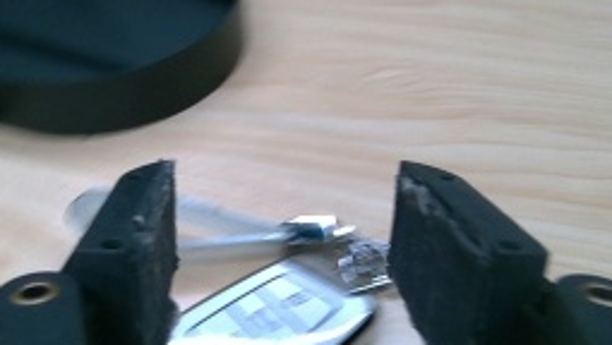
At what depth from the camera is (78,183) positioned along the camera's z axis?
202 mm

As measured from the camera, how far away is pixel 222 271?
175 mm

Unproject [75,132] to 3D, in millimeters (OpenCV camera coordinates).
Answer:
(-101, -17, 218)

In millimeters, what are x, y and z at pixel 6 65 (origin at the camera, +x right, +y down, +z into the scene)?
(-158, -56, 257)

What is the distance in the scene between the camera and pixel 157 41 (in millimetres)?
273

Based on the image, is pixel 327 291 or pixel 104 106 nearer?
pixel 327 291

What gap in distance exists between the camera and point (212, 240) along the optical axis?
18.4 cm

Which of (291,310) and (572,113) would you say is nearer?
(291,310)

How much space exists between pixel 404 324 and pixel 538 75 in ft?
0.502

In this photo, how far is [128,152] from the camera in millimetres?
216

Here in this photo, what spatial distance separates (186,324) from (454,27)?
0.220 m

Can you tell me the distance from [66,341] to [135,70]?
16.6 centimetres

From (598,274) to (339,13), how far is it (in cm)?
18.7

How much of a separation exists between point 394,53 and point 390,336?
0.156 m

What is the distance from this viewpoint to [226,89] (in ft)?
0.811

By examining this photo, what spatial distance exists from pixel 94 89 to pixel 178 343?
0.115 m

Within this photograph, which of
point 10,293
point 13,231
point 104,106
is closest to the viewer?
point 10,293

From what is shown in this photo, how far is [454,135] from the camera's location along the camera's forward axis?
0.228m

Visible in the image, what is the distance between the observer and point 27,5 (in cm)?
30.1

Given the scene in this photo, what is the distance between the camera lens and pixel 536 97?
0.247 metres

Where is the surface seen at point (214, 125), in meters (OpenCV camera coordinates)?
(-0.041, -0.021, 0.228)

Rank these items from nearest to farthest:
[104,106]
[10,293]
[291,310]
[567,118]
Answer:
[10,293] < [291,310] < [104,106] < [567,118]
